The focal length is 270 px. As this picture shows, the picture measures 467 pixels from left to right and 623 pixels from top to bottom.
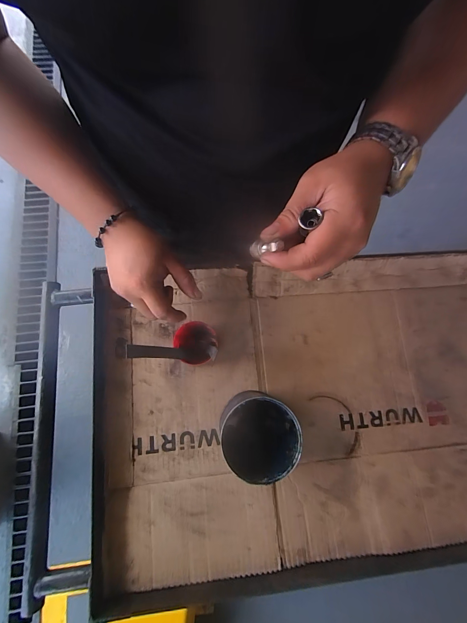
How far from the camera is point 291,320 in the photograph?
47.0cm

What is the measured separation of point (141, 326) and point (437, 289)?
1.730 ft

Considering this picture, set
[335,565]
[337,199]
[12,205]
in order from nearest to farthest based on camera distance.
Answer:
[337,199] < [335,565] < [12,205]

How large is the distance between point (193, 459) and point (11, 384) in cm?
112.8

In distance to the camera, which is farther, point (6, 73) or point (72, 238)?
point (72, 238)

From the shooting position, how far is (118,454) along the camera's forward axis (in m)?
0.40

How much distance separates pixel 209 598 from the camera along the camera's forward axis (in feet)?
1.18

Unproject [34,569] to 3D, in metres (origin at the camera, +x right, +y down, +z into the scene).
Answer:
(-0.260, 0.336, 0.357)

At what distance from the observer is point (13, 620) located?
3.202ft

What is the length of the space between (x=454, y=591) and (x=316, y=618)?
2.184 ft

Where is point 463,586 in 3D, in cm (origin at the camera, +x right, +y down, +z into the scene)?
(108.2, 128.9, 128.5)

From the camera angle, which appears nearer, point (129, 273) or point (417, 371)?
point (129, 273)

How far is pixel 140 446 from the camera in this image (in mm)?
408

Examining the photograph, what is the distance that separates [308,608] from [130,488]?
1.73 meters

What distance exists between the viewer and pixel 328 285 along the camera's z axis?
0.50m

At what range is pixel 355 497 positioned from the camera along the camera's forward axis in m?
0.41

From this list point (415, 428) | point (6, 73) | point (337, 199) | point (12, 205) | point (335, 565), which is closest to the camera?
point (337, 199)

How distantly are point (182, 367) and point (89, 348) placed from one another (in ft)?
1.14

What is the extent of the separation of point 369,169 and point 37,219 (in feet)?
4.91

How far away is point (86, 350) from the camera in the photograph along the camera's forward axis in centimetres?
65.3

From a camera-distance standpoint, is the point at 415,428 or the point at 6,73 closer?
the point at 6,73

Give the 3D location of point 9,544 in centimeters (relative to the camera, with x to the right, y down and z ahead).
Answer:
(-83.6, 86.9, 102.0)

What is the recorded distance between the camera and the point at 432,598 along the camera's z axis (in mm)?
1296
